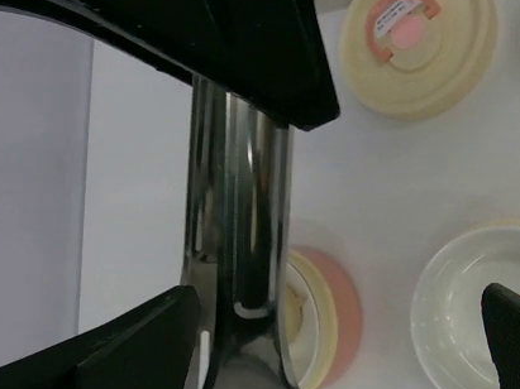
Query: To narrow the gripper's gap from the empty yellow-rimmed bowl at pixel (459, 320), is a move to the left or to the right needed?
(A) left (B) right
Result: B
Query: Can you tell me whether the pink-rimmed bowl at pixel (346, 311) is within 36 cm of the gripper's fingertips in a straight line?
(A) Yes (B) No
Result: A
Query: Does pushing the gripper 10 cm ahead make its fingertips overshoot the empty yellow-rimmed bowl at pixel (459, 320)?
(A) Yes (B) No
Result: A
